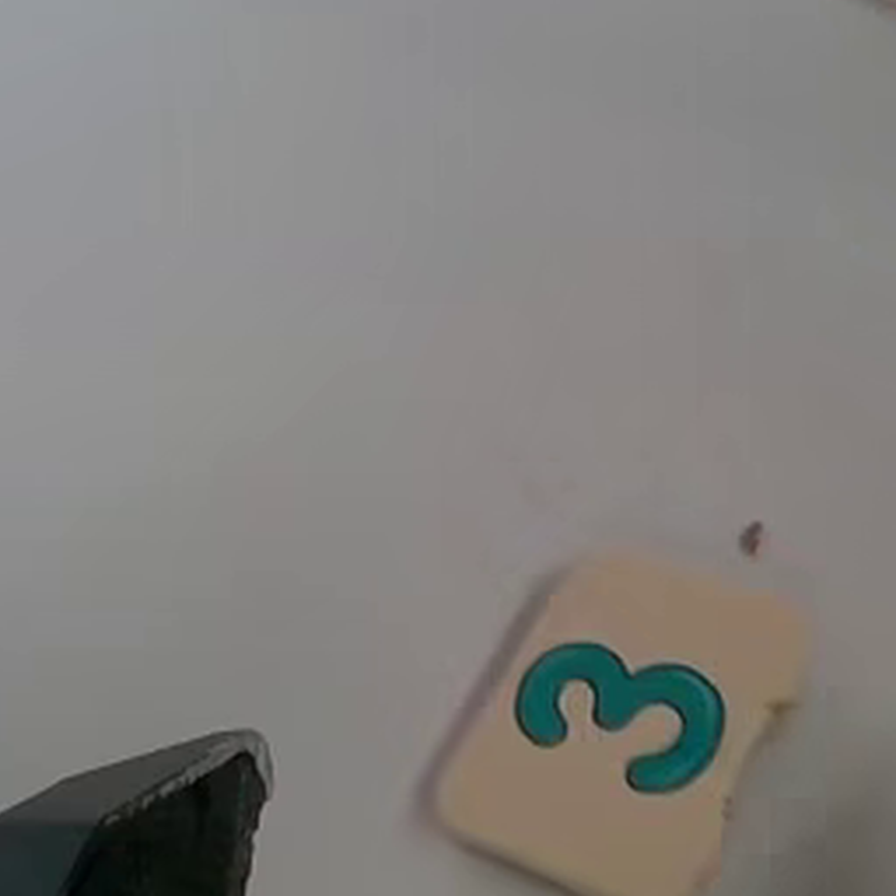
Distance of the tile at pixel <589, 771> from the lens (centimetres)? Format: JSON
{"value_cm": 13.1}
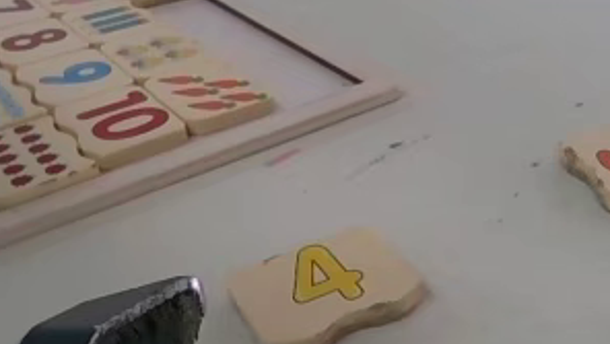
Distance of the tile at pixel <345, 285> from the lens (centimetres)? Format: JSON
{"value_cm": 17.0}
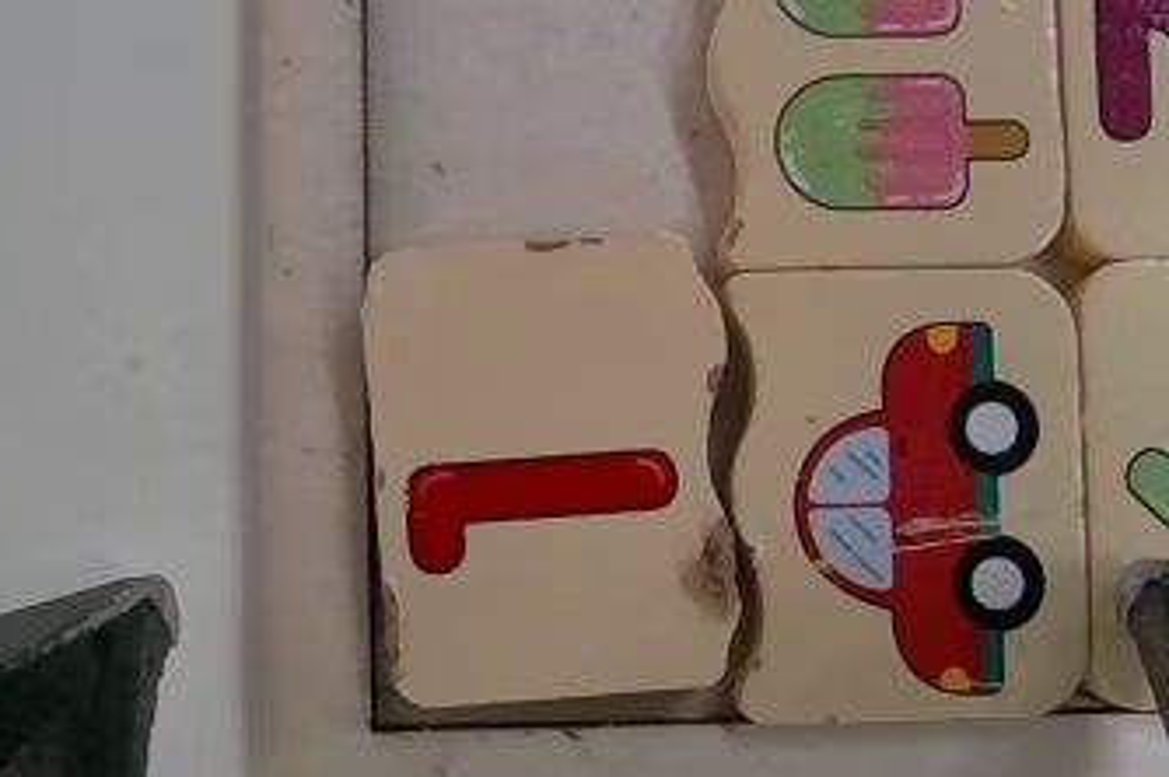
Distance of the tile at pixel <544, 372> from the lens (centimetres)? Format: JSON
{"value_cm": 10.6}
